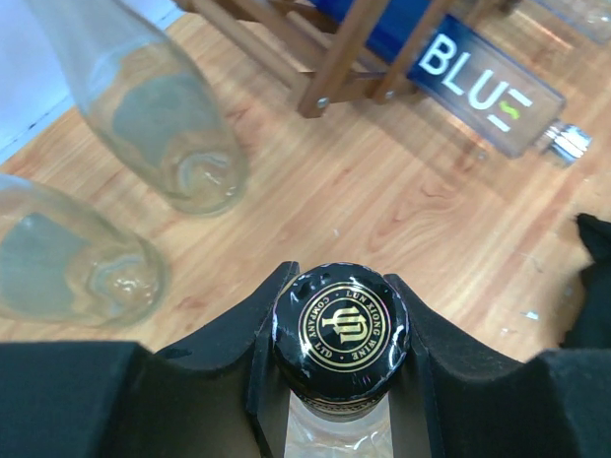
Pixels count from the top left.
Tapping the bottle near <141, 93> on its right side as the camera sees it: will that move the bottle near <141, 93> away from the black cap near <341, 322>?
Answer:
Yes
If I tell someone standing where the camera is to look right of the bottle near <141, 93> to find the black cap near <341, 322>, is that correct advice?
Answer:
Yes
